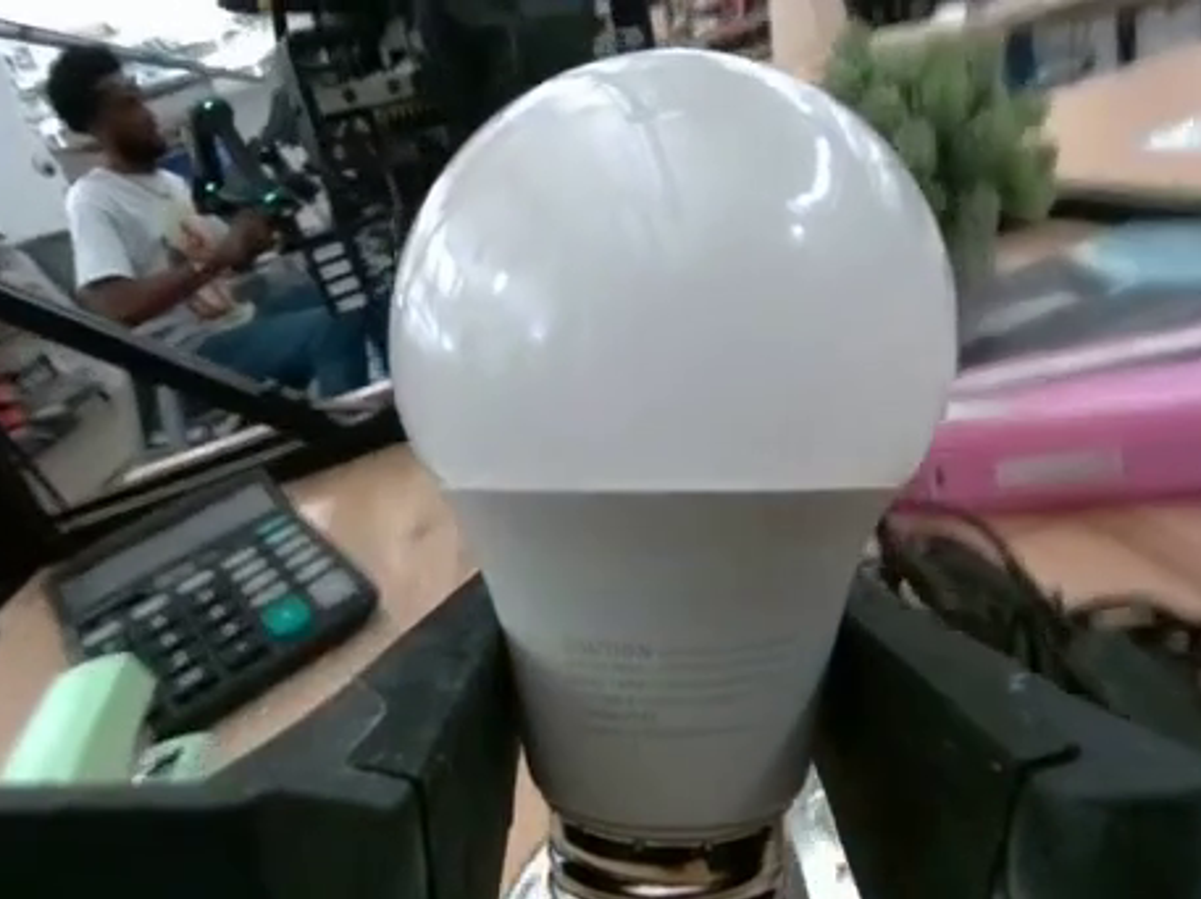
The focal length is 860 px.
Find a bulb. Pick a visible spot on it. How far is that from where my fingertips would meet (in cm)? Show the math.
Where the fingertips would meet: pixel (664, 613), depth ≈ 10.9 cm
Bulb: pixel (674, 306), depth ≈ 6.9 cm
Forward = object depth - fingertip depth = 6.9 - 10.9 = -4.0 cm
Right of the fingertips ≈ -0.3 cm
Down from the fingertips ≈ -3.2 cm
Distance = √(forward² + right² + down²) = √((-4.0)² + (-0.3)² + (-3.2)²) = 5.1 cm
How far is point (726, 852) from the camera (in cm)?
8.8
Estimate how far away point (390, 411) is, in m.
0.576
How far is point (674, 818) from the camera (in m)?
0.085
